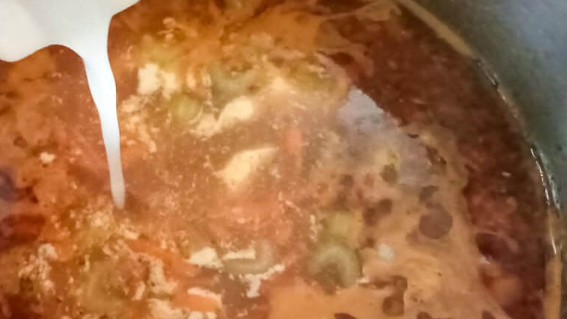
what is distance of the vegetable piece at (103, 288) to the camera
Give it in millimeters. 383
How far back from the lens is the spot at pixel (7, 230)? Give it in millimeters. 395
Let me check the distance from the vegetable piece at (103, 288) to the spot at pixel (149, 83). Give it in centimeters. 7.7
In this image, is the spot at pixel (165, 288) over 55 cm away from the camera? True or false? False
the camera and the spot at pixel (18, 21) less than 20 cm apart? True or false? False
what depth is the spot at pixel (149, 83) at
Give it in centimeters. 41.9
